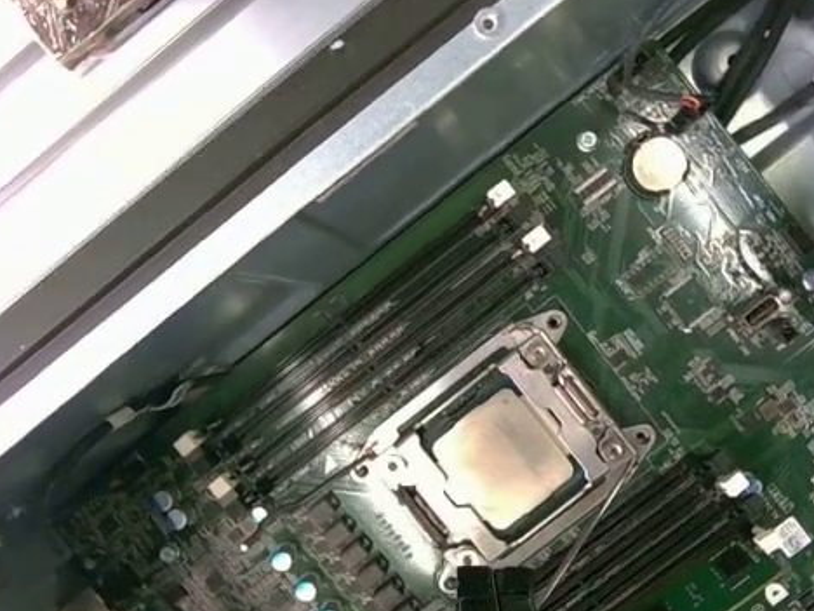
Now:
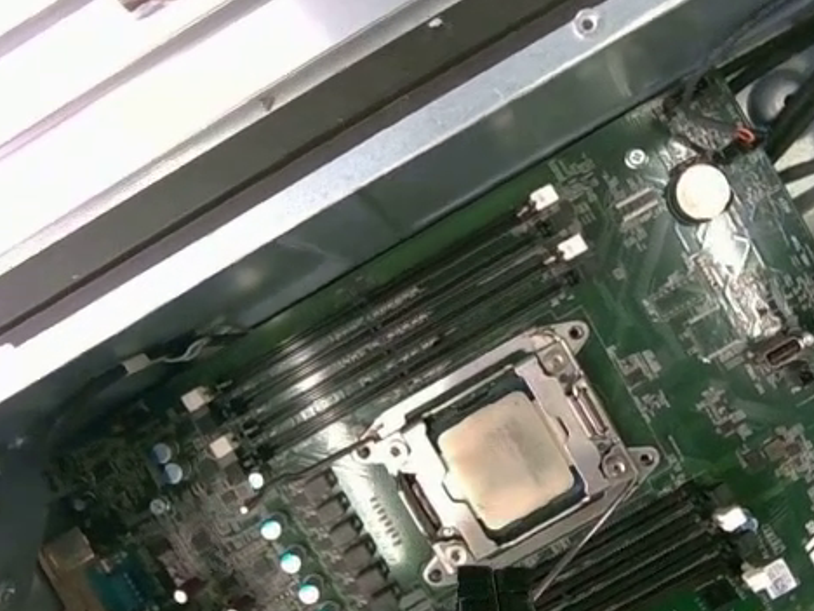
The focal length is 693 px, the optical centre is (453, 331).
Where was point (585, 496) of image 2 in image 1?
[587, 483]
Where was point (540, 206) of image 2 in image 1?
[498, 203]
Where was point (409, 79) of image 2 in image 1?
[320, 104]
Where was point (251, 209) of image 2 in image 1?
[185, 255]
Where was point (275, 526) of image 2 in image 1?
[285, 557]
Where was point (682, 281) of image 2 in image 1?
[652, 255]
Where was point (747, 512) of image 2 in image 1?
[749, 476]
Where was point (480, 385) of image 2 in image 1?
[467, 388]
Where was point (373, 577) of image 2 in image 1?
[389, 593]
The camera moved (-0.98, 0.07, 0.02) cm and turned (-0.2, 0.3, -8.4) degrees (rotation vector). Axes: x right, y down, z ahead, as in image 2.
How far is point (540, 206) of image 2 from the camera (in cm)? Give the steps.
Match in image 1: (498, 203)
Lens distortion: small
With the camera's turn undone = (498, 203) rotated by (0.2, -0.3, 8.4) degrees = (513, 208)
Parallax in x = 513 - 540 = -27 px
Pixels from centre = 513 - 453 = 60 px
Depth = (focal length * move right - pixels from centre * move ahead) / parallax = (693 * (-0.98) - 60 * 0.02) / (-27) = (-679.14 - 1.2) / (-27) = -680.34 / (-27) = 25.2 cm
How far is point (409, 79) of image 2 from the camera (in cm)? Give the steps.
Match in image 1: (320, 104)
Lens distortion: small
With the camera's turn undone = (320, 104) rotated by (0.2, -0.3, 8.4) degrees = (351, 84)
Parallax in x = 351 - 409 = -58 px
Pixels from centre = 351 - 453 = -102 px
Depth = (focal length * move right - pixels from centre * move ahead) / parallax = (693 * (-0.98) - (-102) * 0.02) / (-58) = (-679.14 - (-2.04)) / (-58) = -677.1 / (-58) = 11.7 cm
